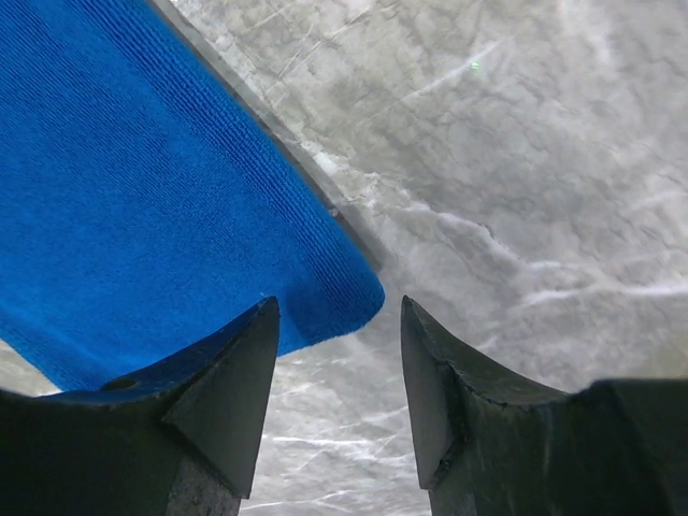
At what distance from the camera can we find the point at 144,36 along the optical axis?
0.117 meters

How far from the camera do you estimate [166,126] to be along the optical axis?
13.1 centimetres

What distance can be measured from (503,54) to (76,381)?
0.226 meters

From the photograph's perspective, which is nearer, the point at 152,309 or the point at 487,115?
the point at 487,115

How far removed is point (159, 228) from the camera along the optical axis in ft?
0.499

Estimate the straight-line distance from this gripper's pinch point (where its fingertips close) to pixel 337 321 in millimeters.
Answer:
23

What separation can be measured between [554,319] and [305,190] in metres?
0.114

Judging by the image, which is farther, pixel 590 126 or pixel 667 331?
pixel 667 331

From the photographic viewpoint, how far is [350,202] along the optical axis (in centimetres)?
14.8

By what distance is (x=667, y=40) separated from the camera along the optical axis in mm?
114

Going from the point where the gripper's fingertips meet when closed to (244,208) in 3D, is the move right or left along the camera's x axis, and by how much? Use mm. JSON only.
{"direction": "left", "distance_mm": 32}

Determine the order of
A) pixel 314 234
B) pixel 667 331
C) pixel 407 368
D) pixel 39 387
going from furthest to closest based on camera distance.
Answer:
pixel 39 387 > pixel 667 331 > pixel 314 234 > pixel 407 368

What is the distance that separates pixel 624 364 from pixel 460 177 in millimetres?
122

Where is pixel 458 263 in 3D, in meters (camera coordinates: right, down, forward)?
(0.040, 0.003, 0.160)

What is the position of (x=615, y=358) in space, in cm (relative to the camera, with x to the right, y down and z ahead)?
(11.6, 4.5, 18.4)

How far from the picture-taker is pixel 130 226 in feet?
0.499

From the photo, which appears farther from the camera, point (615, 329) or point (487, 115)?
point (615, 329)

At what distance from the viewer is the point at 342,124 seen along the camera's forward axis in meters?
0.133

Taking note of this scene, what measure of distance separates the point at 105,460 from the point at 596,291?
16.9 cm

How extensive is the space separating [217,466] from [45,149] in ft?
0.390

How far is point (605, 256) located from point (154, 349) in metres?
0.190

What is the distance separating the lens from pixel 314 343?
178 millimetres

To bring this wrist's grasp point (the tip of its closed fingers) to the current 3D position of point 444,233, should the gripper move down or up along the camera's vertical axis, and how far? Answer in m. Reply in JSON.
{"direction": "up", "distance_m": 0.026}

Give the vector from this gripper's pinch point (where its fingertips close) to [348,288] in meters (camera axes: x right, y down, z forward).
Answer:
(0.004, -0.006, 0.012)

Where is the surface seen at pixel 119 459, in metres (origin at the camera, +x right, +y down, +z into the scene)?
(-0.031, 0.027, 0.055)

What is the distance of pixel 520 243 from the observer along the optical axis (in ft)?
0.504

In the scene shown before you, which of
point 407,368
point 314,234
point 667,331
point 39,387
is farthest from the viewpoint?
point 39,387
